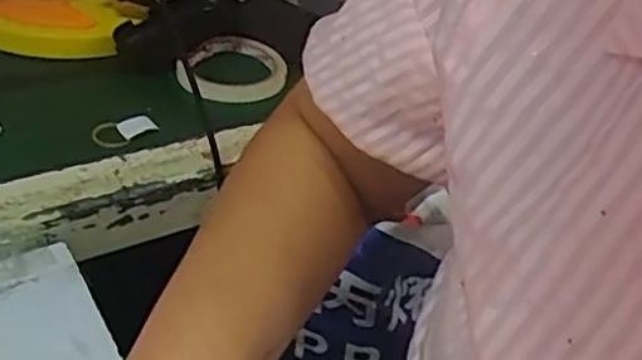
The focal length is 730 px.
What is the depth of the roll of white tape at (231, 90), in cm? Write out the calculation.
Edge pixels: (175, 66), (288, 73)
Actual size ≈ 9.9 cm
Size in pixels = √((288 − 175)² + (73 − 66)²) = 113 px
Depth = focal length × actual size ÷ size in pixels = 730 × 9.9 ÷ 113 = 64.0 cm
